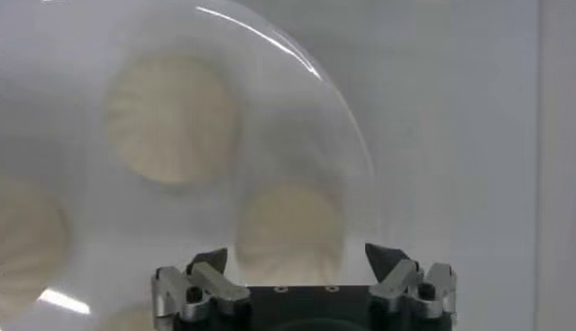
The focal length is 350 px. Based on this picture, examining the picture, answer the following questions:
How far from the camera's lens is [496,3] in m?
0.329

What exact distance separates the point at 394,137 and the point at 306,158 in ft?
0.267

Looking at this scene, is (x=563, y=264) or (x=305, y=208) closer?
(x=305, y=208)

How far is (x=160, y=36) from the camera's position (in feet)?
0.738

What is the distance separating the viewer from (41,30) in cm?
20.5

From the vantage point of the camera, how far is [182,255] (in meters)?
0.232

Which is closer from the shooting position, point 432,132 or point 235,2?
point 235,2

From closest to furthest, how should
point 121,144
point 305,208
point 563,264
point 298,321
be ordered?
point 298,321 < point 121,144 < point 305,208 < point 563,264

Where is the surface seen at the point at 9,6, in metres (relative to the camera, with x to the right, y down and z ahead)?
(-0.161, -0.091, 0.200)

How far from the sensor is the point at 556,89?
1.125 ft

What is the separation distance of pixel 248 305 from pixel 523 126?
321mm

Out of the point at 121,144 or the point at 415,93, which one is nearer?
the point at 121,144

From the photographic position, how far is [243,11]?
24.8 cm

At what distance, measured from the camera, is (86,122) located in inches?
8.39

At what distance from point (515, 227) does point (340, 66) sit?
0.751 feet

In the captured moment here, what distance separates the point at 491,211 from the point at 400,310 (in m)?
0.224

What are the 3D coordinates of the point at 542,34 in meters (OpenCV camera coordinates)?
(0.246, -0.126, 0.345)

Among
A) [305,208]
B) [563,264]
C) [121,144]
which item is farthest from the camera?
[563,264]

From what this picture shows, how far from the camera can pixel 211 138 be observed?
237mm

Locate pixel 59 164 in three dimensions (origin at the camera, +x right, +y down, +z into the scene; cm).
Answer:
(-13.8, -0.1, 20.8)

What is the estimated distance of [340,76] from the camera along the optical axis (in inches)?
10.82

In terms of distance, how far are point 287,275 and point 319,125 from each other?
0.375ft
